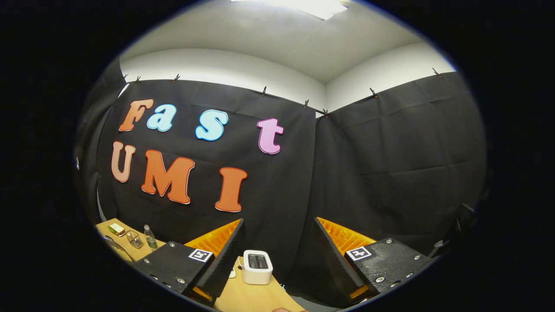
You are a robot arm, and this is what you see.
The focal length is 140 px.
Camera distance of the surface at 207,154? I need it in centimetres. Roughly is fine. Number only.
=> 73
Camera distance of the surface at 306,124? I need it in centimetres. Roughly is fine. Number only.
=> 104
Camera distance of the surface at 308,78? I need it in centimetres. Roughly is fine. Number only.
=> 214
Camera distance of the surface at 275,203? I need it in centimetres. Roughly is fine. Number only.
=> 83
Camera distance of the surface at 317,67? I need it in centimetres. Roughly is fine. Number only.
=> 184
